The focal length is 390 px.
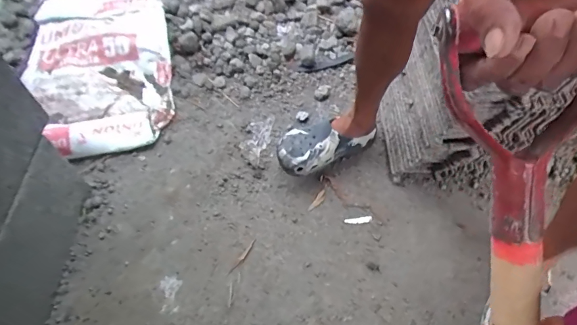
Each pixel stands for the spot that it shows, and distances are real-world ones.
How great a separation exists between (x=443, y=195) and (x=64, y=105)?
98.9 cm

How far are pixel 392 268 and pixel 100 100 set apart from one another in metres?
0.869

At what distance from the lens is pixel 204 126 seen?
1.055 meters

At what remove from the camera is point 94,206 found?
930 mm

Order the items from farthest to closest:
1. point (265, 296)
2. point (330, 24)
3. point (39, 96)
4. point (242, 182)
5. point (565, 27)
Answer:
point (330, 24) > point (39, 96) > point (242, 182) > point (265, 296) > point (565, 27)

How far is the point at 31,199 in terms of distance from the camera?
77.0 centimetres

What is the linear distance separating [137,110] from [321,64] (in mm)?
532

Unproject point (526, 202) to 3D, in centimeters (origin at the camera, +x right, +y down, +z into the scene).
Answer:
(16.9, 2.9, 26.9)

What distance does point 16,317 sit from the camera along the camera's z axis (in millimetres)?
716

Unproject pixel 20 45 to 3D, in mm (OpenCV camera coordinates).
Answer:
(-847, -371, 1297)

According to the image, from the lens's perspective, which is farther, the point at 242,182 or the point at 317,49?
the point at 317,49

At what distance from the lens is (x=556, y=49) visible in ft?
0.781

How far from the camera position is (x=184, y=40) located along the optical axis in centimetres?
122.8

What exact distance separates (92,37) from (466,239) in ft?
3.722

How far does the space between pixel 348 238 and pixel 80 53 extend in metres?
0.918

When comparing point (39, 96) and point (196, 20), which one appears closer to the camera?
point (39, 96)

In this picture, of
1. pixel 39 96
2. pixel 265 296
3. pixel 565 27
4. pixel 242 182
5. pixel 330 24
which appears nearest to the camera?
pixel 565 27

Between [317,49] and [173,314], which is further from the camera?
[317,49]

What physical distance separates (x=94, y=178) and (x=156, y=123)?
20.2 cm

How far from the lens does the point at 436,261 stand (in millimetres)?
794

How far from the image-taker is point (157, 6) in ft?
4.261

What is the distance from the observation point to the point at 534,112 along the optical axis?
0.729 metres

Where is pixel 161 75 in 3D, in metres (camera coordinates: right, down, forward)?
(-0.355, -0.245, 1.132)
